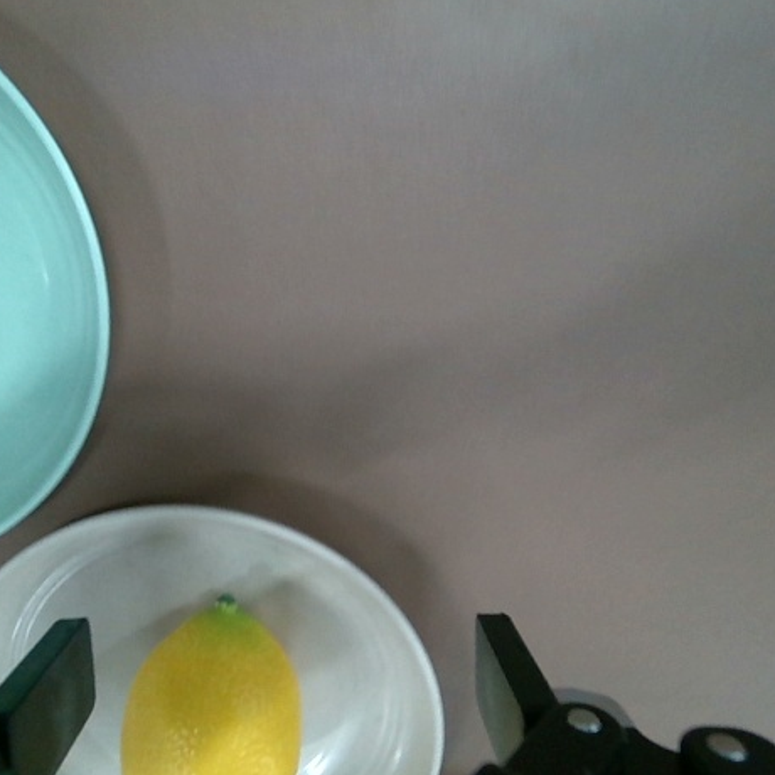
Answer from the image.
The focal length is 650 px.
If the left and right halves of the photo were swapped, would the lemon end up in the right half?
Answer:
yes
Would swinging the camera left bring the lemon closer to the middle of the image?
Answer:
yes
